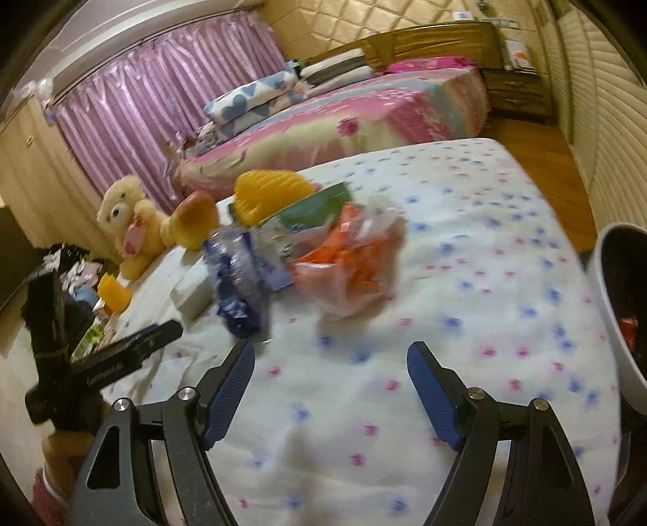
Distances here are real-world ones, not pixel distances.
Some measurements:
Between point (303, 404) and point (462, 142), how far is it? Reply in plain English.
Roughly 36.1 cm.
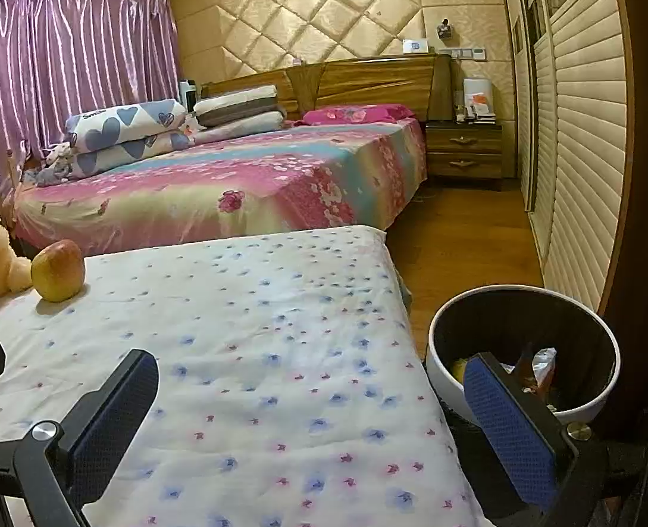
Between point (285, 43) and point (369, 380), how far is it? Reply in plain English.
Roughly 301.7 cm.
